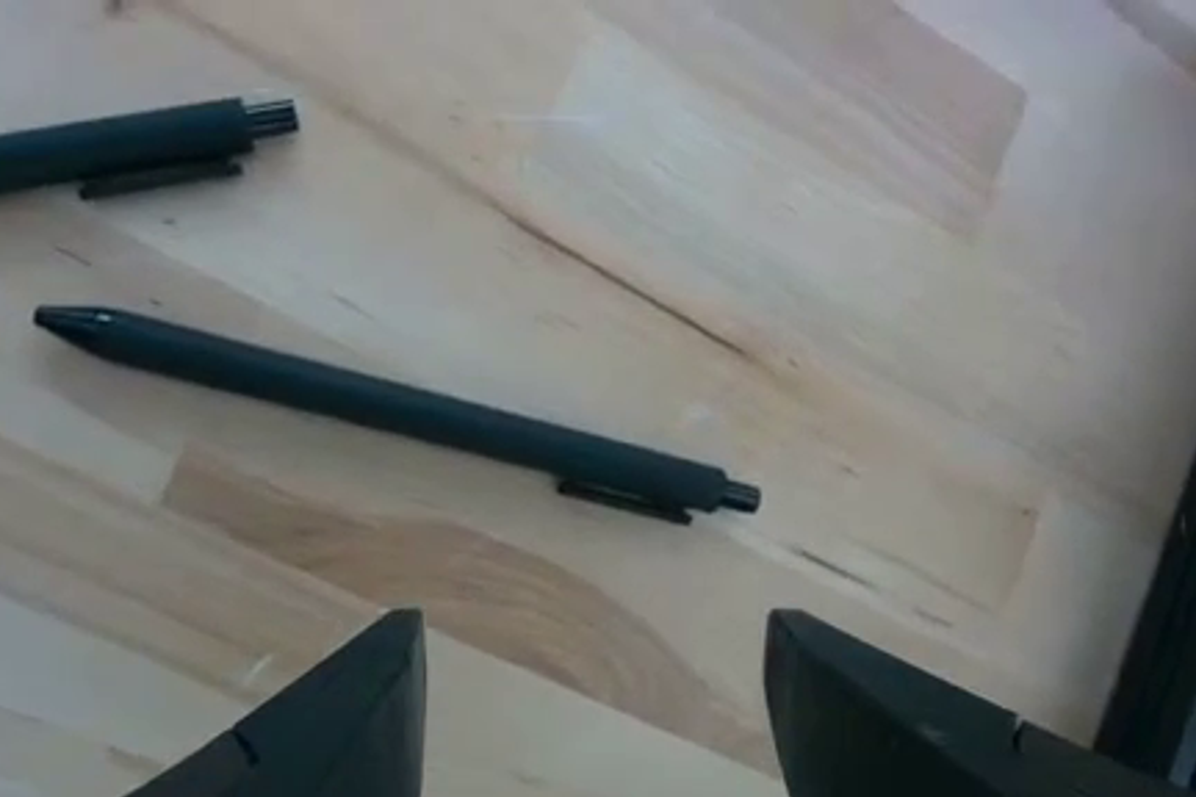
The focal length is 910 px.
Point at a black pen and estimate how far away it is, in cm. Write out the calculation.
Pixel: (621, 474)
Edges: (37, 321), (755, 510)
Size in pixels = sqrt((755 - 37)^2 + (510 - 321)^2) = 742 px
Physical size: about 14.6 cm
Distance = focal length * physical size / size in pixels = 910 * 14.6 / 742 = 17.9 cm
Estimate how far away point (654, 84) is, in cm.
19.5
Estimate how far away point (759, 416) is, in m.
0.200
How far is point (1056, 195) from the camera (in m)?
0.222
